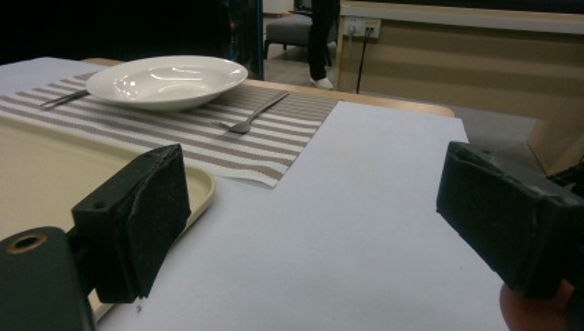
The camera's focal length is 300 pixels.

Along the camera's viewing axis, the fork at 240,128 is 14.2 inches out.
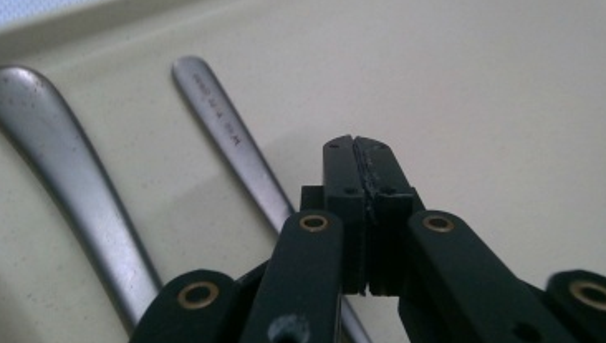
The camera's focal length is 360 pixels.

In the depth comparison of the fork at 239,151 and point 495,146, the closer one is the fork at 239,151.
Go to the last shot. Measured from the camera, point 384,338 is 4.2 inches away.
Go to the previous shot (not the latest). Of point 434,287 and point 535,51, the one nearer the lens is point 434,287.
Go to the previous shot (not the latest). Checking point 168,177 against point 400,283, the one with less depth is point 168,177.
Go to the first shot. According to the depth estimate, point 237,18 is 67.6 inches from the camera.
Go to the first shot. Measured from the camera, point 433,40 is 54.2 inches away.
